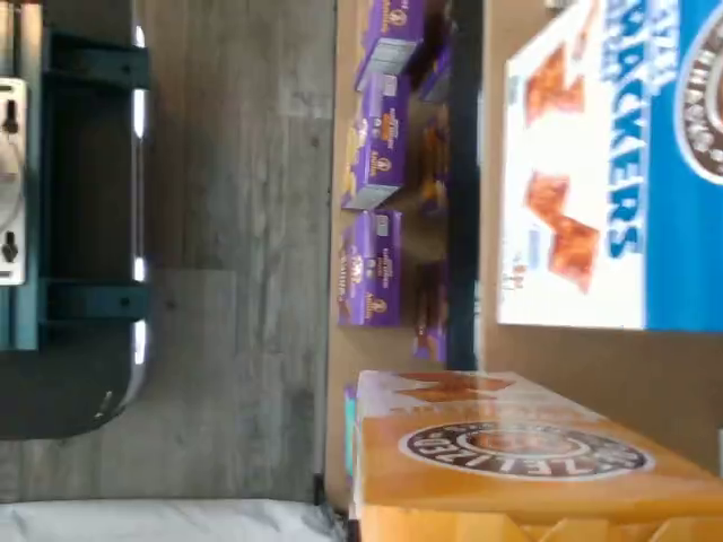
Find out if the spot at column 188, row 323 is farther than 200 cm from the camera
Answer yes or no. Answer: no
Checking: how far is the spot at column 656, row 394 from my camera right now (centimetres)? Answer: ~37.3 cm
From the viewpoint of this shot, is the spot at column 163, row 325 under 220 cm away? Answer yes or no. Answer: yes
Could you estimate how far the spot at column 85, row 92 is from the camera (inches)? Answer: ~27.4 in
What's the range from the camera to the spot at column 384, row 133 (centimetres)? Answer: ~81.8 cm
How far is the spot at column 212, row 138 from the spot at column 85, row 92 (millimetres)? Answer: ~355 mm
